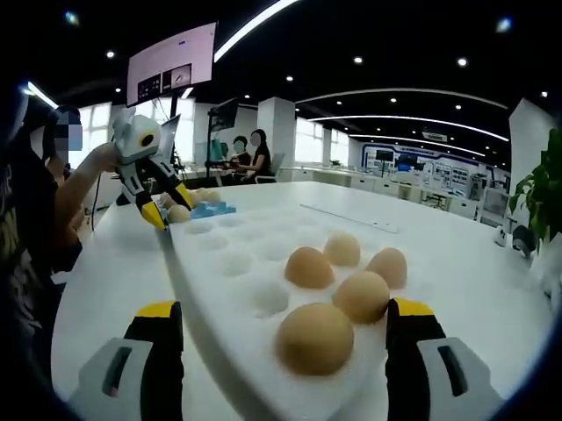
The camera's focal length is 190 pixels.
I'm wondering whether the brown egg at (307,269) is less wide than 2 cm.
No
